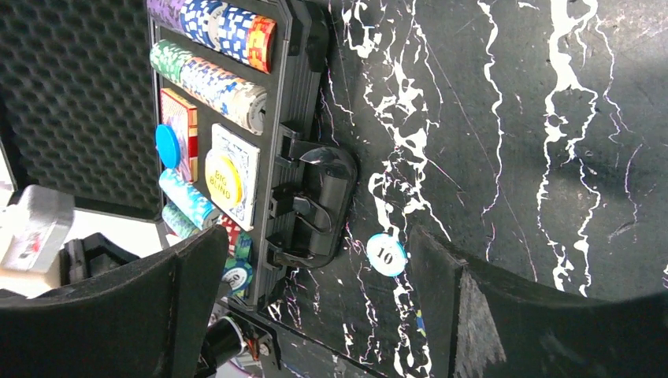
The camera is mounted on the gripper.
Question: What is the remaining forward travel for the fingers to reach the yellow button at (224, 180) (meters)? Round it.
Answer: About 0.13 meters.

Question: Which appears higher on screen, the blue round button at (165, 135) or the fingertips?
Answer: The blue round button at (165, 135).

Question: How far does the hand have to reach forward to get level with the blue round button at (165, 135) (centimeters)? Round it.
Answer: About 20 centimeters.

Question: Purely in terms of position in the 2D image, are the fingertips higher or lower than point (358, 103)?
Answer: Lower.

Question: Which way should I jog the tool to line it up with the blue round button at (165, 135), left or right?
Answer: Left.

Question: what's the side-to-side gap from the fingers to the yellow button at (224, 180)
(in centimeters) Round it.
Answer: Left by 9 centimeters.

